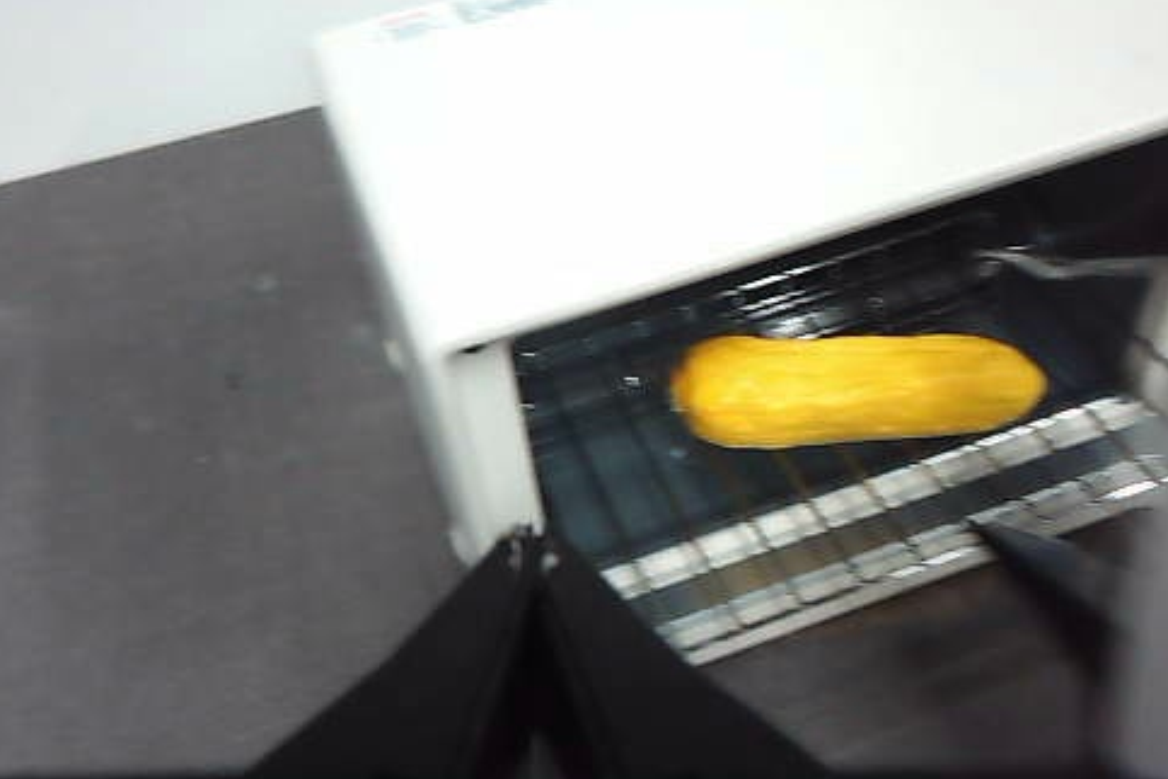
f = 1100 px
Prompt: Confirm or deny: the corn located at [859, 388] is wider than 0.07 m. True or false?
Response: False

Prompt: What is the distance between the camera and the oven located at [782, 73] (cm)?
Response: Close to 38.0 cm.

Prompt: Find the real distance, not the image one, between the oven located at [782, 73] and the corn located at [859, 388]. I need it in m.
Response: Close to 0.114 m.

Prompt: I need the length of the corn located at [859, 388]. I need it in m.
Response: That's around 0.138 m.

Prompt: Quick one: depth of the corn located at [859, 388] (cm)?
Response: The depth is 39.1 cm.

